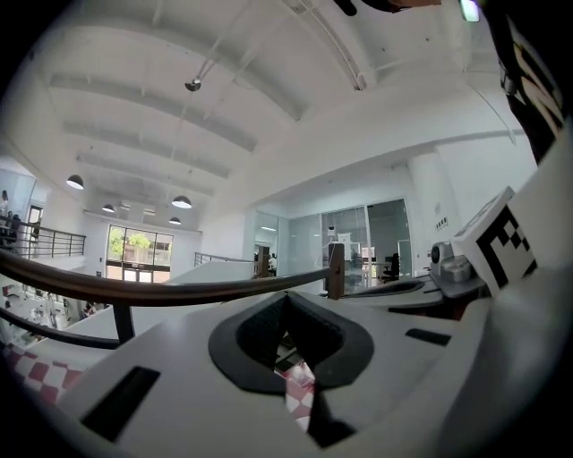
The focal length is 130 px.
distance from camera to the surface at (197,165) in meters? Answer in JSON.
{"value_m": 3.5}
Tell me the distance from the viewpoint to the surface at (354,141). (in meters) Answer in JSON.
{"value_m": 1.4}
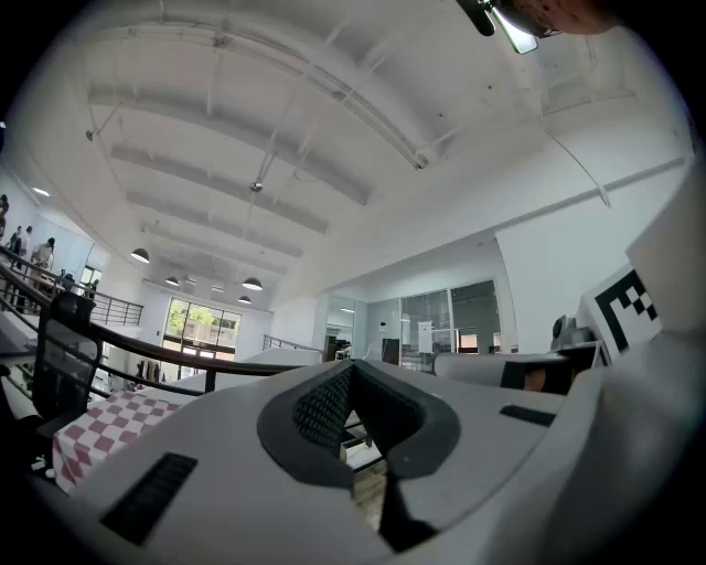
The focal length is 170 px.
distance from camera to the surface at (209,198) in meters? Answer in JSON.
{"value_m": 2.9}
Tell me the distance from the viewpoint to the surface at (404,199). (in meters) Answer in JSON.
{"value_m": 2.2}
